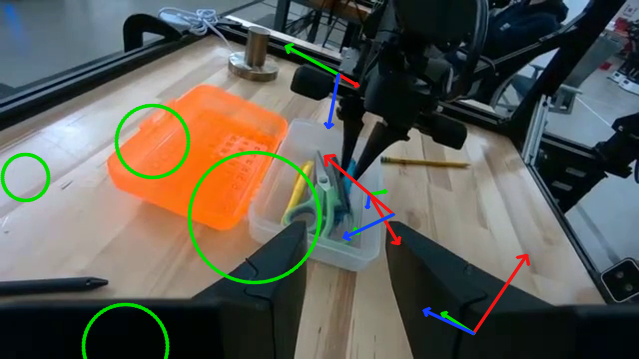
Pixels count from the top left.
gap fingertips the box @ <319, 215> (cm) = 23.4
